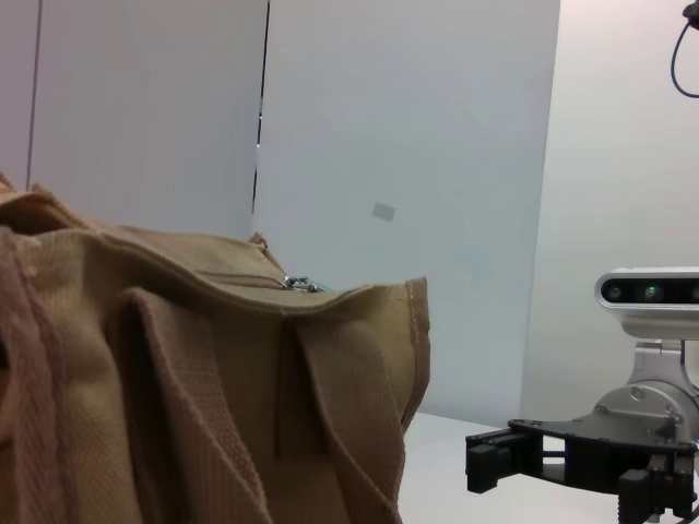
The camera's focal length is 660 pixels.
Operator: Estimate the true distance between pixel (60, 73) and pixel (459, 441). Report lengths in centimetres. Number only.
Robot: 56
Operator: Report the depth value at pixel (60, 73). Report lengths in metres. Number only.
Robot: 0.62
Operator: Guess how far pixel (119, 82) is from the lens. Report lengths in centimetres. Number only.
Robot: 69
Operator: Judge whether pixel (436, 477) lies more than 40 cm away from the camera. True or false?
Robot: True.
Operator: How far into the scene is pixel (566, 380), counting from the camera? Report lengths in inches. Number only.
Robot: 75
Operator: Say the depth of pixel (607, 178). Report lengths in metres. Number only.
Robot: 1.86
